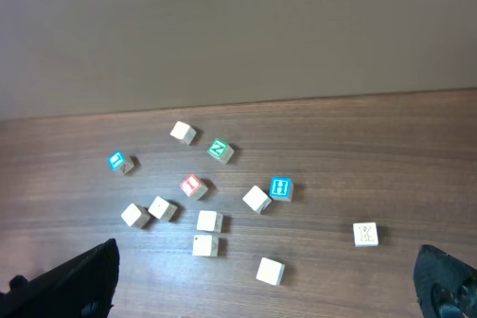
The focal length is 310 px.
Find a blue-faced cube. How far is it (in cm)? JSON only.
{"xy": [121, 163], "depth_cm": 57.4}
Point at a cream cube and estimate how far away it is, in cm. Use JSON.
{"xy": [271, 271], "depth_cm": 43.2}
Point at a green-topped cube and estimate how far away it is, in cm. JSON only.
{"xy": [220, 150], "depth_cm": 52.8}
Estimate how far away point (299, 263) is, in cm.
45.5
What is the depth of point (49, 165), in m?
0.656
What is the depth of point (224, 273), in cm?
47.6
